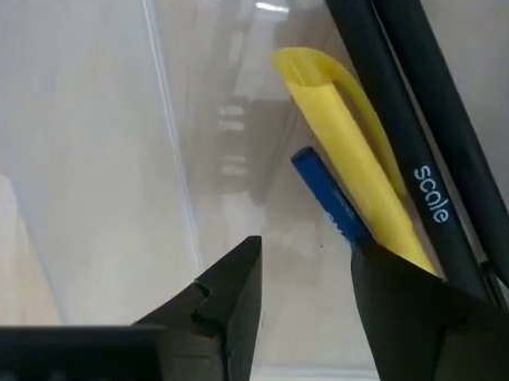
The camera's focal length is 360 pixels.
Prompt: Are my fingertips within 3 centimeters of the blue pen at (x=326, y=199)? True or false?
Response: true

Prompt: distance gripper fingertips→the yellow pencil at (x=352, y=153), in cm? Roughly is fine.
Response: 3 centimeters

